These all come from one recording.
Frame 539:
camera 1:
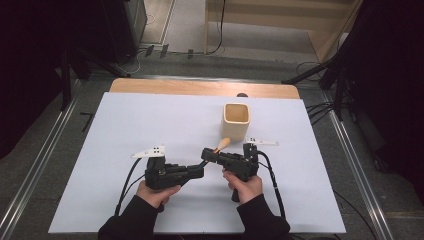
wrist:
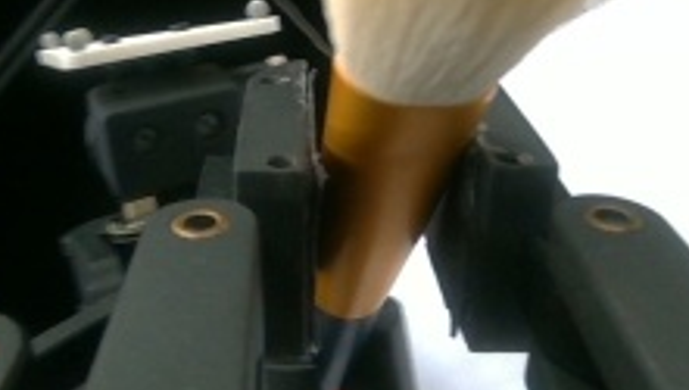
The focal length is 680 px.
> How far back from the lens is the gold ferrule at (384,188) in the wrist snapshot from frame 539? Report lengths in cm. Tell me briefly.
Depth: 9.2 centimetres.
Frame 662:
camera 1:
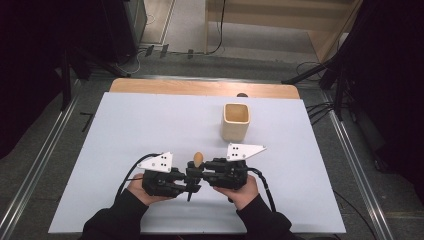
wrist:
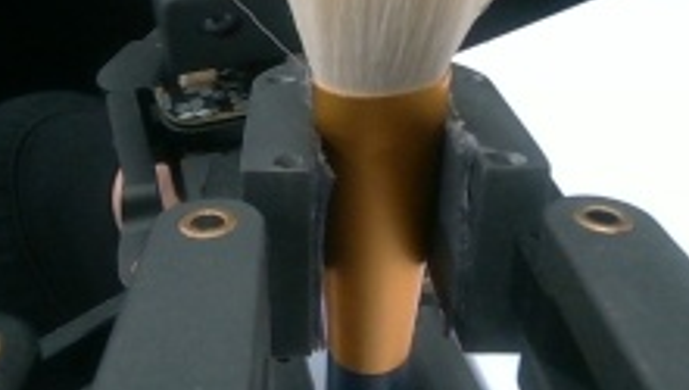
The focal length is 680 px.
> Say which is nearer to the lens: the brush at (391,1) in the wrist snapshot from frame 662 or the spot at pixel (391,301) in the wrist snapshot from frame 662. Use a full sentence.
The brush at (391,1) in the wrist snapshot from frame 662 is nearer.
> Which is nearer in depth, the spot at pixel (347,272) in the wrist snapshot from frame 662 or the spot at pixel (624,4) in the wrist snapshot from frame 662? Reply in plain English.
The spot at pixel (347,272) in the wrist snapshot from frame 662, I think.
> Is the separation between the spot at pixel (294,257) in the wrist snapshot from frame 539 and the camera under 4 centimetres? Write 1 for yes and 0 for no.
0
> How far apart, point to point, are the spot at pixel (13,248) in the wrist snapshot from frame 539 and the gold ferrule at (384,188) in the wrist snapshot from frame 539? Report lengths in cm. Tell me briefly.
Close to 108.4 centimetres.
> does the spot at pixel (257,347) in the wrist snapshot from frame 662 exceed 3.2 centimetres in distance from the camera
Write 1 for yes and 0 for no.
1
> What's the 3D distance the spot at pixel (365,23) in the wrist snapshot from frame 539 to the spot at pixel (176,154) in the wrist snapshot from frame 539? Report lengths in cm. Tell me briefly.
14.1 centimetres
